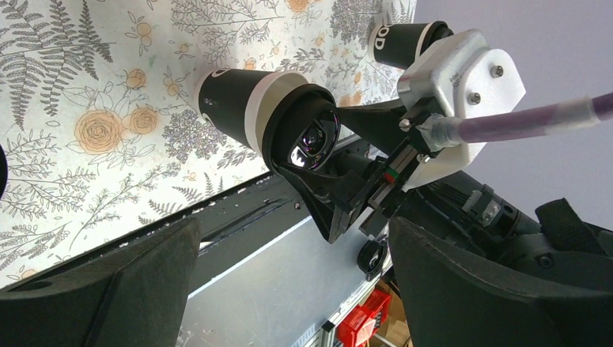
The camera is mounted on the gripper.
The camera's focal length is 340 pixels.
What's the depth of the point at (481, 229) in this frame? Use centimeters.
About 19.7 cm.
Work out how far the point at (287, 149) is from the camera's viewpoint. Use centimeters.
About 28.1 cm.
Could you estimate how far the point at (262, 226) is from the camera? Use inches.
About 20.7 in.
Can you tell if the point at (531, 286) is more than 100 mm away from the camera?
No.
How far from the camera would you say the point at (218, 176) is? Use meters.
About 0.427 m.
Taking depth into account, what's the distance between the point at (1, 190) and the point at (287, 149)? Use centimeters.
About 19.7 cm.
